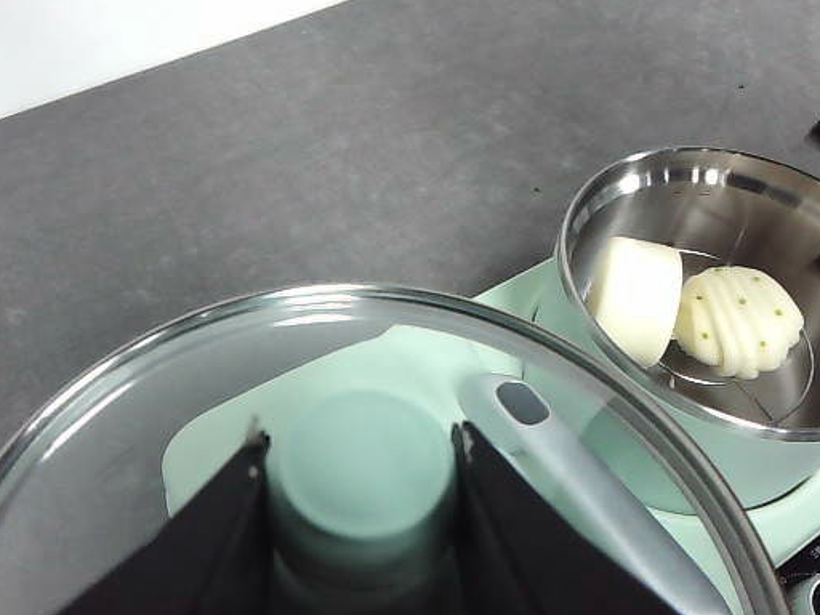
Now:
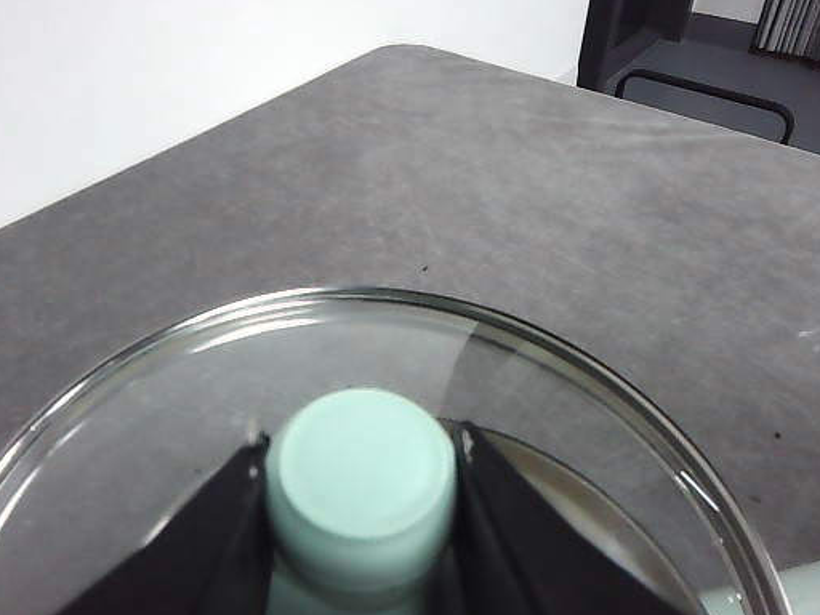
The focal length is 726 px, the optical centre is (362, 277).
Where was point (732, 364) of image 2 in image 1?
out of view
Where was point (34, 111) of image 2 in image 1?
out of view
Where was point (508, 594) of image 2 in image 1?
on the gripper
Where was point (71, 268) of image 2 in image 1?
[447, 26]
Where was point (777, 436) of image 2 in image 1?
out of view
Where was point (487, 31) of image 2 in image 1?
out of view
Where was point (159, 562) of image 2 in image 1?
on the gripper
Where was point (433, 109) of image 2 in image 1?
out of view
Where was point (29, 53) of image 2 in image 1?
out of view
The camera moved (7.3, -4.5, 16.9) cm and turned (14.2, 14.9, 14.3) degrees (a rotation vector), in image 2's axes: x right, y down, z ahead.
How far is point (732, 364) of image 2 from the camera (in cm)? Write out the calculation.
In image 1: out of view, so can't triangulate
Depth ~ 46.3 cm
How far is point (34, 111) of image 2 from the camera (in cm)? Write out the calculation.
In image 1: out of view, so can't triangulate
Depth ~ 55.1 cm
